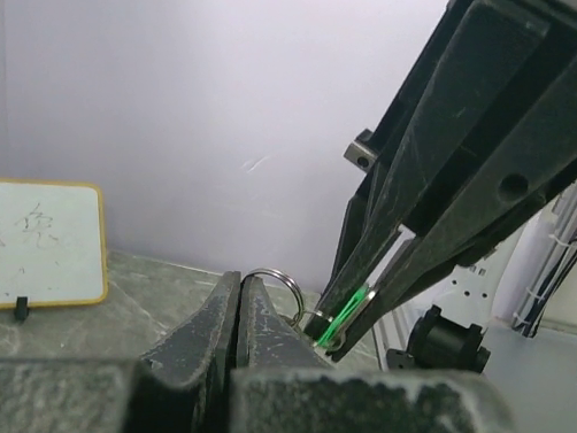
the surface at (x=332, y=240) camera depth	84.2 centimetres
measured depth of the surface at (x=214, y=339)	9.4 centimetres
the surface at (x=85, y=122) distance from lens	78.4 centimetres
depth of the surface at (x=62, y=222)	66.7 centimetres
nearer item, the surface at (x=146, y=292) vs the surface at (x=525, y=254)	the surface at (x=146, y=292)
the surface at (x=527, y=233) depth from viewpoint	81.9 centimetres
